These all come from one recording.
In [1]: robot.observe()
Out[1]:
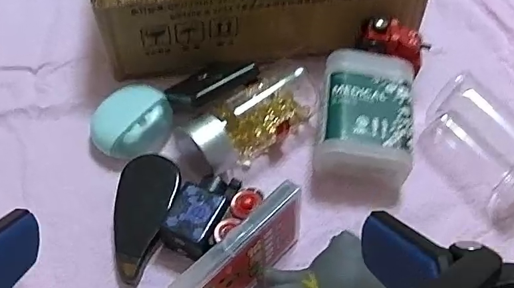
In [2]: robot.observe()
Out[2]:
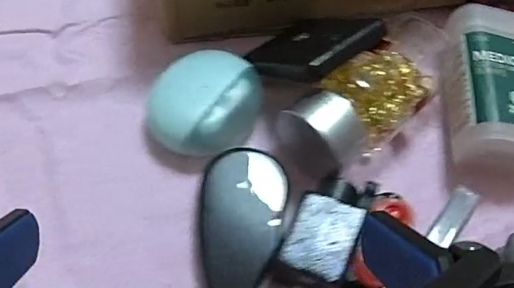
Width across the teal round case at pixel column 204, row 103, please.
~0.057 m
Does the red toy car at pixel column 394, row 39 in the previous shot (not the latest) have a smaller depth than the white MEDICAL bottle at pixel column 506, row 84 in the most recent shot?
No
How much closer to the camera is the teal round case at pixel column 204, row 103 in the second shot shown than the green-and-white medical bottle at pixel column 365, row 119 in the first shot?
0.068 m
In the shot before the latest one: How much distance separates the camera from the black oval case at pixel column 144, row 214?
~0.295 m
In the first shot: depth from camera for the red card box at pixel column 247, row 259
~0.251 m
